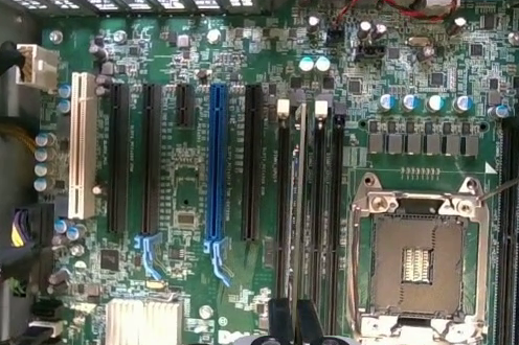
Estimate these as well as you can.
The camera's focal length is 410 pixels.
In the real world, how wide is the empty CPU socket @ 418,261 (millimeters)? 48 mm
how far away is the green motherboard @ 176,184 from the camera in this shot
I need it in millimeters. 250 mm
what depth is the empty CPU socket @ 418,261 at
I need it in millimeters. 234 mm
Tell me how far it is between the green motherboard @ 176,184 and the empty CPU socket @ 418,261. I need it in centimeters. 14.8 cm
